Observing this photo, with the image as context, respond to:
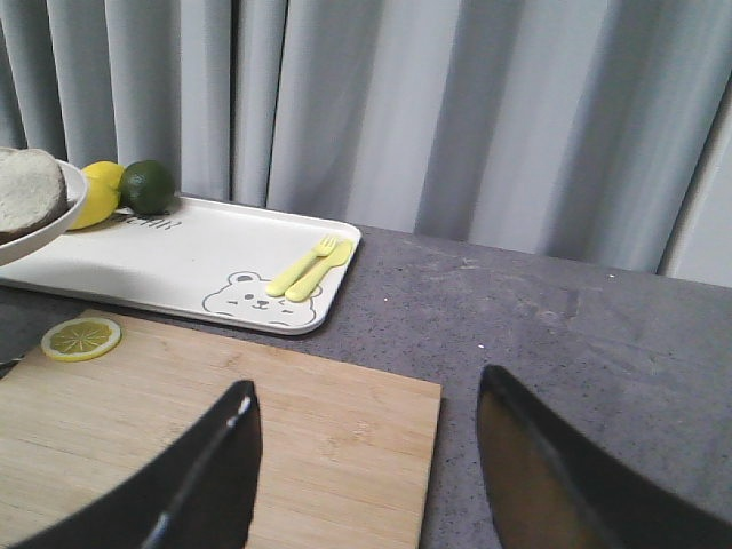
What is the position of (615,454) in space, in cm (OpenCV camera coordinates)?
(19.4, 14.8, 43.5)

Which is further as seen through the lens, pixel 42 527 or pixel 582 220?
pixel 582 220

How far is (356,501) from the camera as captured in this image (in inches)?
13.88

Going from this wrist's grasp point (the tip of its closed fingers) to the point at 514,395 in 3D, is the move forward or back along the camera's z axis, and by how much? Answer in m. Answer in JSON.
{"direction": "back", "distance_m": 0.019}

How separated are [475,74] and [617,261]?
31.6 cm

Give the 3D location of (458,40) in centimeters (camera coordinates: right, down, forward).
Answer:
(11.4, -26.3, 67.5)

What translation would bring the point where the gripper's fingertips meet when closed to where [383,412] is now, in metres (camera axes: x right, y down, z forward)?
(0.013, 0.082, 0.310)

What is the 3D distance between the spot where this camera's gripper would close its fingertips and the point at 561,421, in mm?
40

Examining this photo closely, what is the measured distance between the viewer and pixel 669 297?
0.679 m

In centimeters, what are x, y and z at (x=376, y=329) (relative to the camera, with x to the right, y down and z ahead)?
(1.4, 6.8, 55.6)

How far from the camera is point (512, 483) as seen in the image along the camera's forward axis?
0.302 feet

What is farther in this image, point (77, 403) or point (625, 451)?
point (625, 451)

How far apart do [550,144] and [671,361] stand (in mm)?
297

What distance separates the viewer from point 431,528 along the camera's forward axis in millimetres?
357

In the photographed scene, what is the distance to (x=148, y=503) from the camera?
0.233 ft

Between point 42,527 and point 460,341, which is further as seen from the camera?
point 460,341

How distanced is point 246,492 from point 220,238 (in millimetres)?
621

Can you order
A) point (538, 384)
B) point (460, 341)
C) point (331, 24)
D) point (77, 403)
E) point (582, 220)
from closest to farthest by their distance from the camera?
point (77, 403), point (538, 384), point (460, 341), point (331, 24), point (582, 220)

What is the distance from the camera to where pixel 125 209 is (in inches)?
29.11

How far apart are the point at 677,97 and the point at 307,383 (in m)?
0.545

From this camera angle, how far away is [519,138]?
723 millimetres

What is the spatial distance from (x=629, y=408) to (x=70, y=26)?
82.7 cm

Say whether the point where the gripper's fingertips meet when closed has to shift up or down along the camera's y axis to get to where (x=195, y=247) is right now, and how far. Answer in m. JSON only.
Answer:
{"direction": "up", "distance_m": 0.048}

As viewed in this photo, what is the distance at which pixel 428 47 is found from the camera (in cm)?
69.0

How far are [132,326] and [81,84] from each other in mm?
496

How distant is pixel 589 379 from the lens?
0.519 metres

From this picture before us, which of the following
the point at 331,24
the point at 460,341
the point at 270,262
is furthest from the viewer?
the point at 331,24
